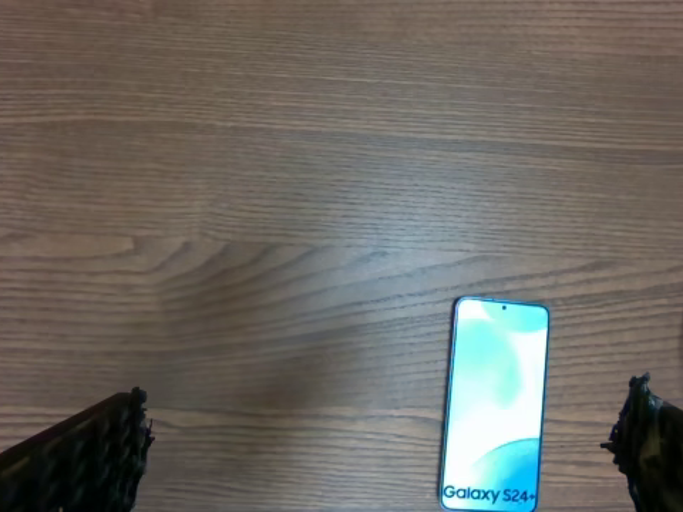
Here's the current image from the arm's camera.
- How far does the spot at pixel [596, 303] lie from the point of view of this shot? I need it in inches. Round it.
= 14
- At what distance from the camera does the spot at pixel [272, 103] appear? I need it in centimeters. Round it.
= 36
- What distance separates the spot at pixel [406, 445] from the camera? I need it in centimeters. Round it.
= 34
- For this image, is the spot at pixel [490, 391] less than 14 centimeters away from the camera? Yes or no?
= no
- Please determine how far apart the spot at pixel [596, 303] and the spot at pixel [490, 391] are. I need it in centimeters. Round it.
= 11
